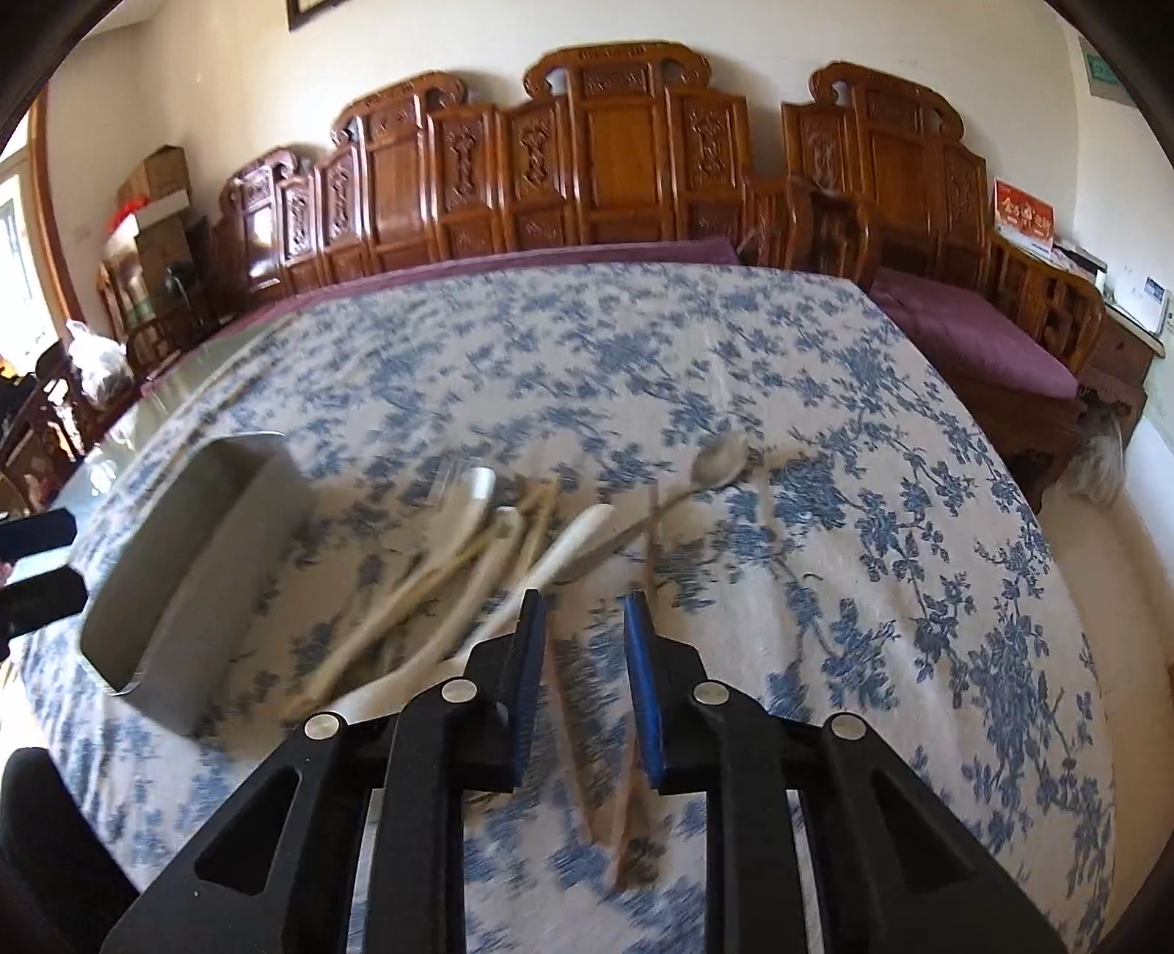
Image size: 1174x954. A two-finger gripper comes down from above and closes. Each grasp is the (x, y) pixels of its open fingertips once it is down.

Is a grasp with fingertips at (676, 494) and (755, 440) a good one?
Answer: No

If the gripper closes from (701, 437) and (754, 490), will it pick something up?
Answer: Yes

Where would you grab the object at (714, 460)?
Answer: [[701, 441], [751, 484]]

